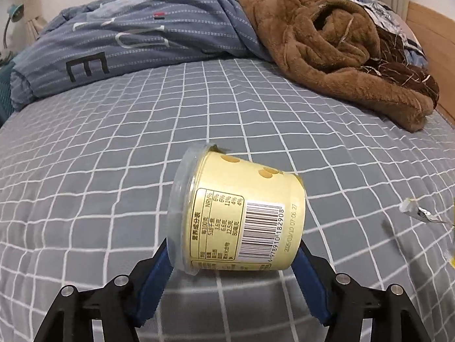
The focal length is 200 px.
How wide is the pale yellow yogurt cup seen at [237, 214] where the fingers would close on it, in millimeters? 71 mm or so.
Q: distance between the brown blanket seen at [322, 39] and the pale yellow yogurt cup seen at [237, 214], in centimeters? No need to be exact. Best guess: 52 cm.
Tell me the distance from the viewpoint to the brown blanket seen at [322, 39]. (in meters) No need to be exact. Roughly 0.35 m from the viewpoint.
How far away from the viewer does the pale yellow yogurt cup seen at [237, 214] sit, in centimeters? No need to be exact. Somewhere near 10 cm.
